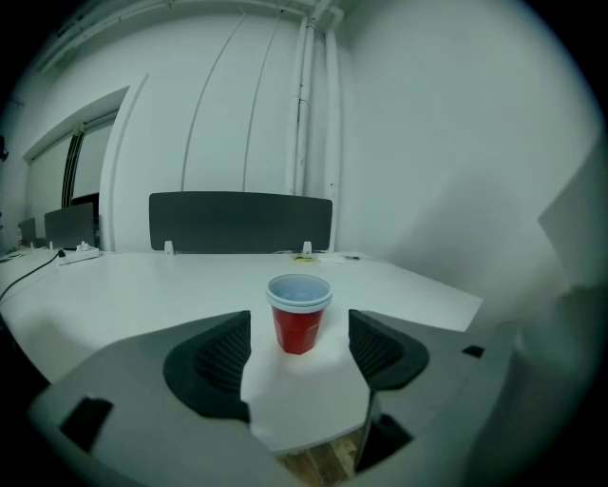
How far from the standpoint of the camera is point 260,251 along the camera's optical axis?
589 millimetres

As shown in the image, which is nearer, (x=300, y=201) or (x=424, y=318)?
(x=424, y=318)

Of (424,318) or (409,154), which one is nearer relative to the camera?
(424,318)

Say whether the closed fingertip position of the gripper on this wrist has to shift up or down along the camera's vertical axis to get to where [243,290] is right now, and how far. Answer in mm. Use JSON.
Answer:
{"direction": "down", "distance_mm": 49}

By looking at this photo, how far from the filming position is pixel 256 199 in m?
0.537

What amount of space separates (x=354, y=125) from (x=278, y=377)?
1.160 metres

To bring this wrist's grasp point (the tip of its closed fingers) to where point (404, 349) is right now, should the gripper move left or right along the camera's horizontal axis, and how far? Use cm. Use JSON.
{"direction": "right", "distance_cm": 2.9}

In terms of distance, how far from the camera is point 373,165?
0.704 m

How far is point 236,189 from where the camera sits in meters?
0.613

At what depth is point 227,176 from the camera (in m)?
0.588

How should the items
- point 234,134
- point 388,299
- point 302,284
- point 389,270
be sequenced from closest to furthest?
point 302,284 → point 388,299 → point 389,270 → point 234,134

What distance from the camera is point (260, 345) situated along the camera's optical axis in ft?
0.519

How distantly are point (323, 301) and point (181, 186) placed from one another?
77.9 centimetres

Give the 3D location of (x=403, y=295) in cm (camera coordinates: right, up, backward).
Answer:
(23.6, -12.2, -29.2)

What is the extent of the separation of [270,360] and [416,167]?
785 millimetres

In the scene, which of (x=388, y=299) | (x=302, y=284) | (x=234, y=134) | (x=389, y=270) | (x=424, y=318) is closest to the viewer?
(x=302, y=284)

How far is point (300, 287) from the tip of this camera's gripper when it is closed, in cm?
6.0

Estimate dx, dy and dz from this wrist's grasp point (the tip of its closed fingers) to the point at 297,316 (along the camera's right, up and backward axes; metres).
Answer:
(-0.014, -0.014, -0.016)

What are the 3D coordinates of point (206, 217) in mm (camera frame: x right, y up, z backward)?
(-379, 105, -491)

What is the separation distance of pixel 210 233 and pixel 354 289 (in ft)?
1.797

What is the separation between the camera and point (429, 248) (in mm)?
463

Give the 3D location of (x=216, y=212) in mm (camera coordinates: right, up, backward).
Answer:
(-342, 123, -500)

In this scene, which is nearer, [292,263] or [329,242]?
[292,263]

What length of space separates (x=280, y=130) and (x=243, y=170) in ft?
0.933

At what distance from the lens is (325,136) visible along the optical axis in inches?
26.13

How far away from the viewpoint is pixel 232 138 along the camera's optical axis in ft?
1.823

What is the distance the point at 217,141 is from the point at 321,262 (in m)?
0.739
